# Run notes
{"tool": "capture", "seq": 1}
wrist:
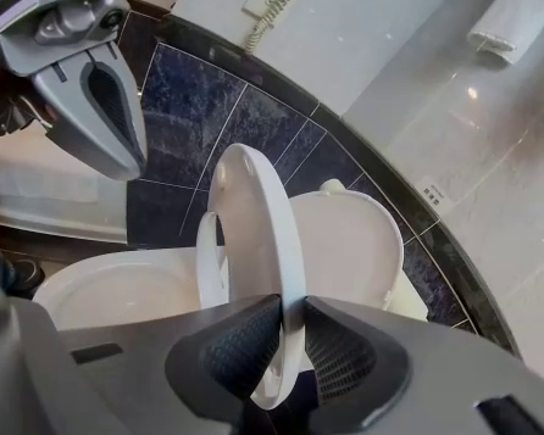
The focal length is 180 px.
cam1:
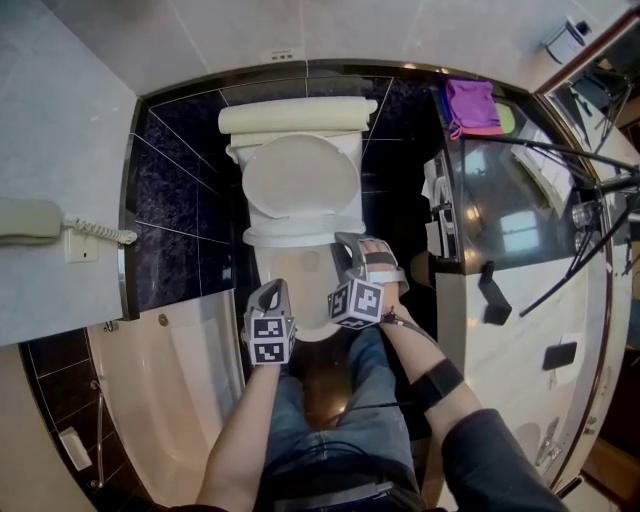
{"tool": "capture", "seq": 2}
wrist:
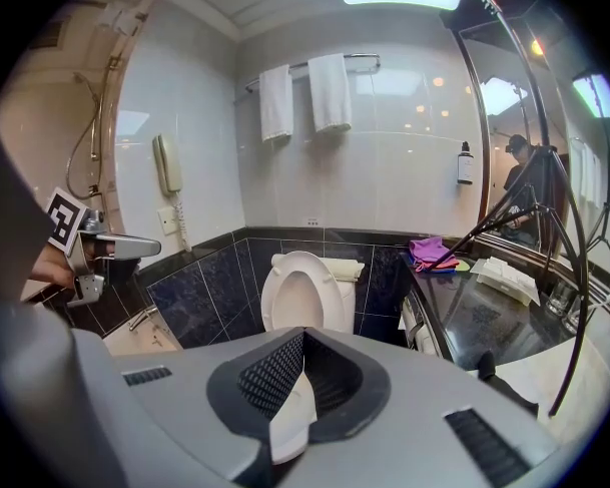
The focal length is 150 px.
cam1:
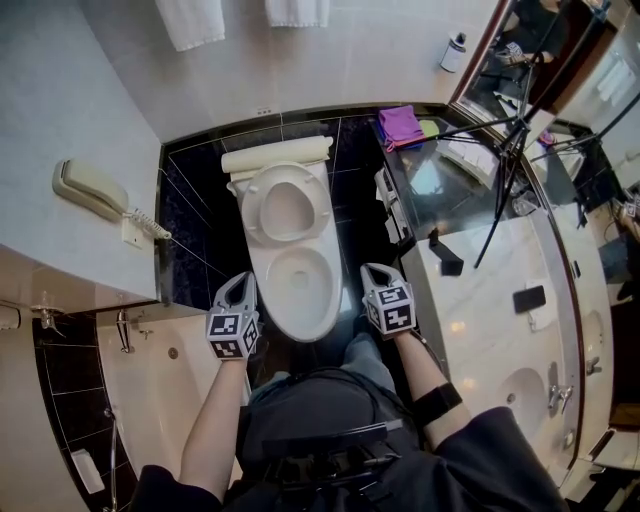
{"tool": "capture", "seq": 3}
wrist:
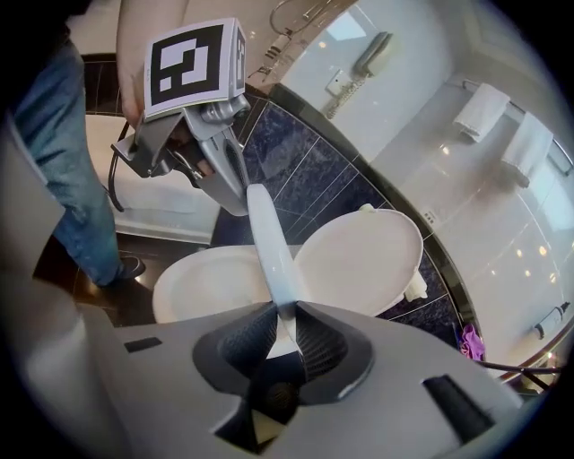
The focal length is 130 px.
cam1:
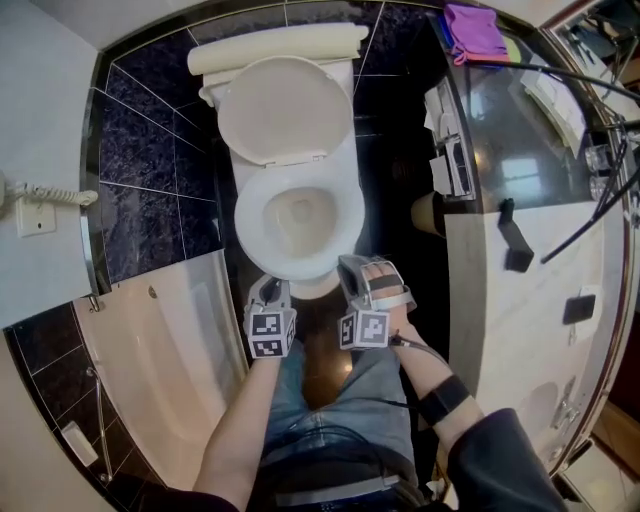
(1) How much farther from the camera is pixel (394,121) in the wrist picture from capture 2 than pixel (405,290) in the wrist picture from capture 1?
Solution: 134 mm
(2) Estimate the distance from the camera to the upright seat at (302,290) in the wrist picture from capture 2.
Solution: 581 mm
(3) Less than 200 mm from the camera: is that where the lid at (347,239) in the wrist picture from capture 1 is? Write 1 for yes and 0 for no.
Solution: 0
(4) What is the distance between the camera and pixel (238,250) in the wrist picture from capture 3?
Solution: 494 mm
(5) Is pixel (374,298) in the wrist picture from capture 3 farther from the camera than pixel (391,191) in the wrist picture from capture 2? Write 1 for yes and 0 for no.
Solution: 0
